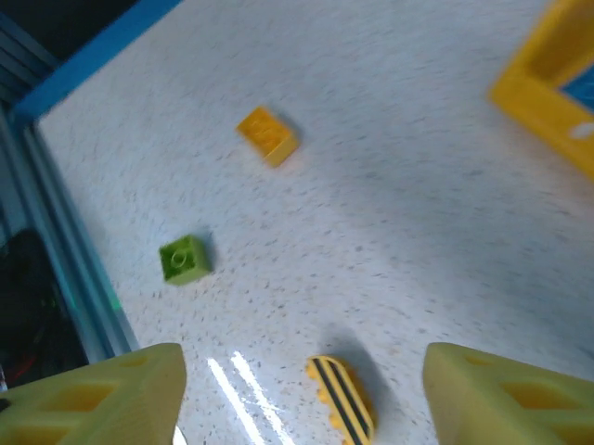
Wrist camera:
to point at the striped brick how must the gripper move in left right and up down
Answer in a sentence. You'd go 0.025 metres to the right and 0.118 metres down.
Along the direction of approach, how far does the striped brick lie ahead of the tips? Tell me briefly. Approx. 0.081 metres.
